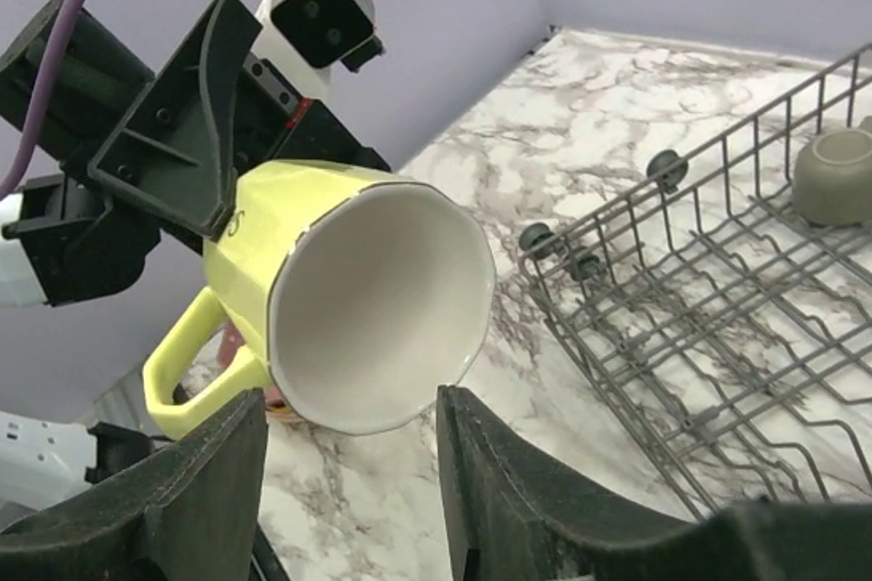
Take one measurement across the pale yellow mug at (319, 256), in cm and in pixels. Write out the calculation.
Physical span ≈ 8.5 cm
Edges: (319, 163), (319, 425)
Span in pixels = 425 - 163 = 262 px
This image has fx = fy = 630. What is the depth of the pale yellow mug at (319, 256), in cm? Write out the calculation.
Depth = focal length · physical span / span in pixels = 630 · 8.5 / 262 = 20.4 cm
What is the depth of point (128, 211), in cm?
35.4
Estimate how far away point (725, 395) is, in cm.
46.5
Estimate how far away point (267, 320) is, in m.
0.178
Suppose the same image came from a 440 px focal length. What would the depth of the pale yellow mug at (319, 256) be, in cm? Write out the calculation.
Depth = focal length · physical span / span in pixels = 440 · 8.5 / 262 = 14.3 cm
